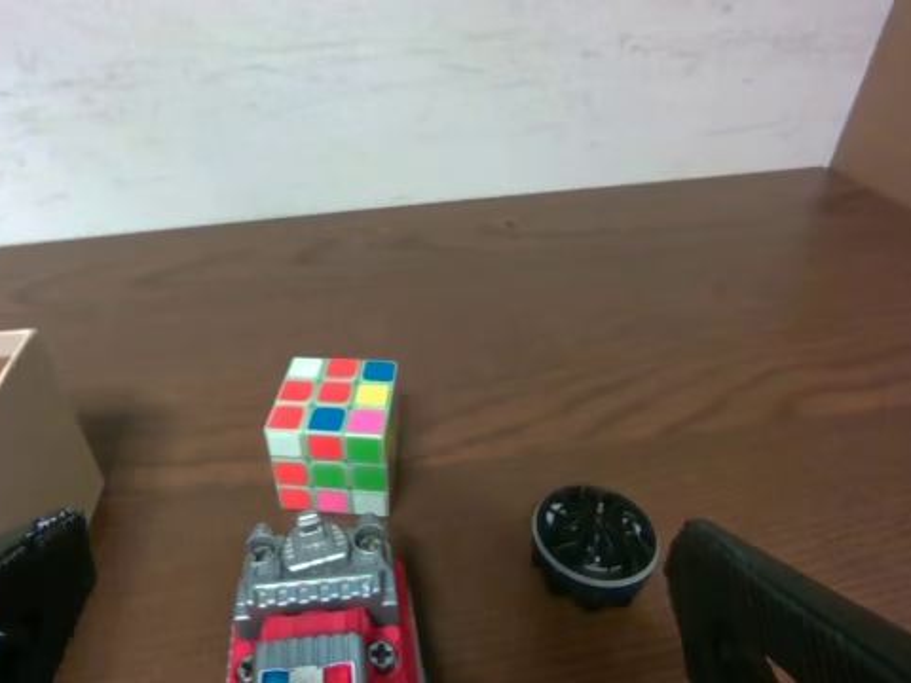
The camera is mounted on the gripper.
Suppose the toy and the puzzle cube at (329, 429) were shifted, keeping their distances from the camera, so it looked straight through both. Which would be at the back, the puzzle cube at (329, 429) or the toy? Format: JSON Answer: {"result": "the puzzle cube"}
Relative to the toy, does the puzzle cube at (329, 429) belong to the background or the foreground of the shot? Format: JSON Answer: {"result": "the background"}
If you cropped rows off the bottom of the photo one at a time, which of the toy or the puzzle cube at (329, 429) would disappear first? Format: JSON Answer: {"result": "the toy"}
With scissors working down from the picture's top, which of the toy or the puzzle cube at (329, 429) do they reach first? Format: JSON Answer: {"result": "the puzzle cube"}
